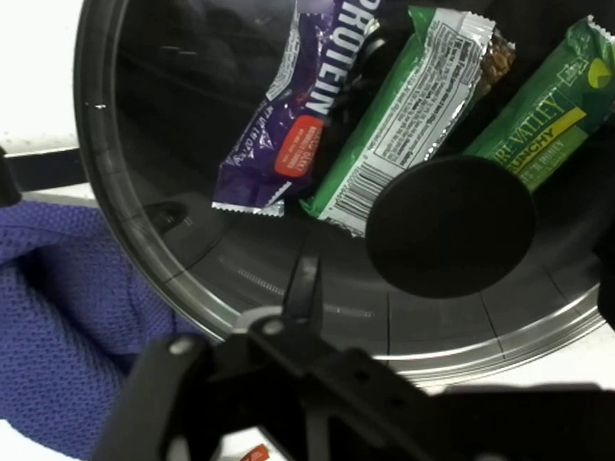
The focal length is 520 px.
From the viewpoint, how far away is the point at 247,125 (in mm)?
257

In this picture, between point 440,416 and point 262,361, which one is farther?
point 262,361

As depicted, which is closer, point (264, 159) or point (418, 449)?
point (418, 449)

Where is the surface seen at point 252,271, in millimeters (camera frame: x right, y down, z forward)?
(-30, 23, 296)

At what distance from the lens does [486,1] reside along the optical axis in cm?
23.2

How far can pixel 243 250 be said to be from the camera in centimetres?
29.4

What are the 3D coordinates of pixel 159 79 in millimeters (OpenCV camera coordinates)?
(-68, -70, 246)

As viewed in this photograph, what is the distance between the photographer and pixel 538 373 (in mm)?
381

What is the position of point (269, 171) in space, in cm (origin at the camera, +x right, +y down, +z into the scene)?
(-1.8, -2.9, 25.6)

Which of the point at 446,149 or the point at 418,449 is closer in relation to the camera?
the point at 418,449

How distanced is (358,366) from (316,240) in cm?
20.8

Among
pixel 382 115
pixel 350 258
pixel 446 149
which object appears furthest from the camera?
pixel 350 258

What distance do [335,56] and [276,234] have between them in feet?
0.364

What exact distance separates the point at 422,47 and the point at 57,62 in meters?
0.176

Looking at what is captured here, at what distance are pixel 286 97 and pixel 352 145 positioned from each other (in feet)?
0.139

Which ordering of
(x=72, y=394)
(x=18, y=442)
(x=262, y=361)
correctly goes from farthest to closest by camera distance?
1. (x=18, y=442)
2. (x=72, y=394)
3. (x=262, y=361)

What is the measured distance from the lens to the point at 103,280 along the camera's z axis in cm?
32.4

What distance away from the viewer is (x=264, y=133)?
0.810 ft

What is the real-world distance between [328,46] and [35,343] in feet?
0.750

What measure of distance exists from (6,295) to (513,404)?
284 mm

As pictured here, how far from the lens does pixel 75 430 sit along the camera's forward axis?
341 mm

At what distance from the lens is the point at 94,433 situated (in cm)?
34.5

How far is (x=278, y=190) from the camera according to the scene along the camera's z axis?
26.5 centimetres
